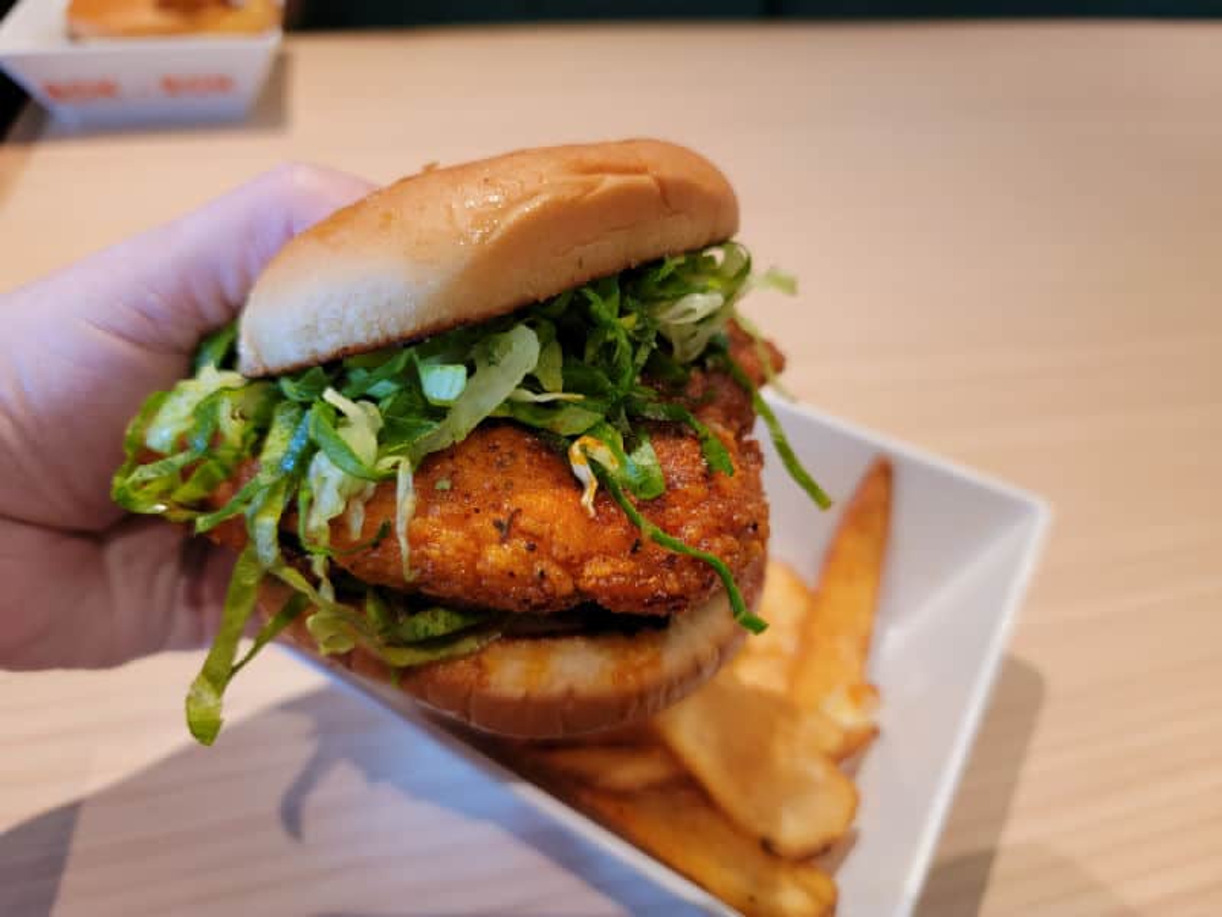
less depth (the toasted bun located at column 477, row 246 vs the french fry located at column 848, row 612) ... The toasted bun
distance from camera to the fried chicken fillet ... 25.3 cm
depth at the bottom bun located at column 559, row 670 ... 26.2 cm
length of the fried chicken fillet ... 10.9 cm
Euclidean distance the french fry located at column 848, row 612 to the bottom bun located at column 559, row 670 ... 9.6 cm
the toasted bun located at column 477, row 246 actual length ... 9.9 cm
